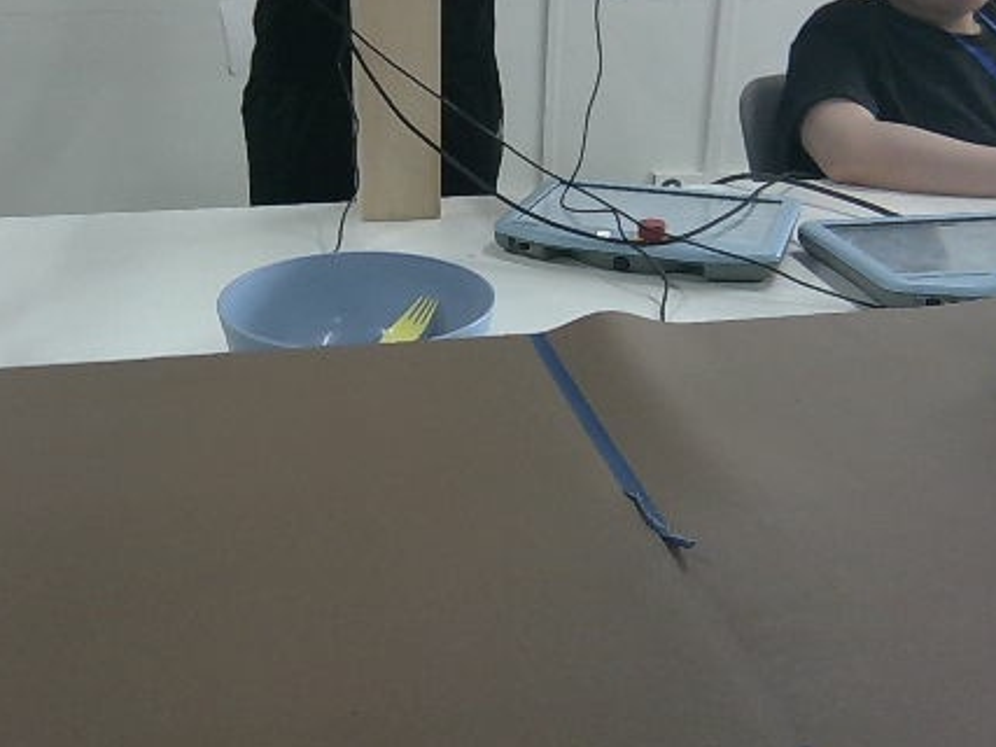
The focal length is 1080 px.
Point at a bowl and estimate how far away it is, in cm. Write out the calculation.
Position in the image: (332, 297)
Edges: (217, 306), (492, 289)
Size in the image = √((492 − 217)² + (306 − 289)²) = 276 px
Physical size ≈ 19.7 cm
Depth = focal length × physical size / size in the image = 1080 × 19.7 / 276 = 77.1 cm
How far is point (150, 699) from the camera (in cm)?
38.1
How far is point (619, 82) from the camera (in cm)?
260.5
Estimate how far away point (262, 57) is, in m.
1.619
